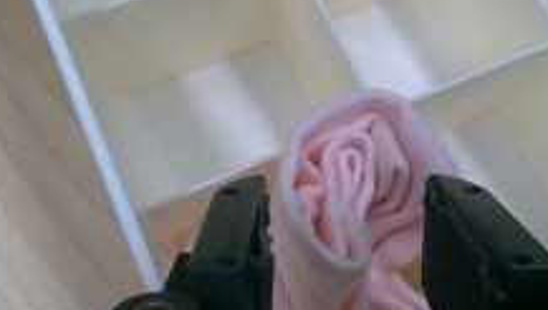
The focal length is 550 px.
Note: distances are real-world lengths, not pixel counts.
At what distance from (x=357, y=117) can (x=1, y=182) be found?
0.12 meters

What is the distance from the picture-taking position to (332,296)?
0.11 meters

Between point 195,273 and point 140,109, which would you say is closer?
point 195,273

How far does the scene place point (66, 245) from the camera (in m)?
0.18

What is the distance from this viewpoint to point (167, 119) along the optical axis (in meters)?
0.19

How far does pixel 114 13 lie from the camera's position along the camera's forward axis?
0.15m

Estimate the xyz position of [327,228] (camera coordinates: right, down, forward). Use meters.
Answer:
(0.011, 0.015, 0.109)

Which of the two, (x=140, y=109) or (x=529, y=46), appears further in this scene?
(x=140, y=109)

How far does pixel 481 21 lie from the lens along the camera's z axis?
0.19 meters

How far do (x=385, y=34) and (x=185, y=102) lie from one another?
0.08 m

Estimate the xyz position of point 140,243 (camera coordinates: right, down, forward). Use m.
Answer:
(-0.024, 0.016, 0.099)

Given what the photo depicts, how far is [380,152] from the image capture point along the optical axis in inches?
4.80

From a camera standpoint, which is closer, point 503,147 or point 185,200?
point 185,200

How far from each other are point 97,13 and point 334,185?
8.1cm

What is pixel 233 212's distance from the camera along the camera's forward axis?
8.6cm

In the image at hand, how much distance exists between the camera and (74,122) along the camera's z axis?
0.19 meters

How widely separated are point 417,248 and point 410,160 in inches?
0.91
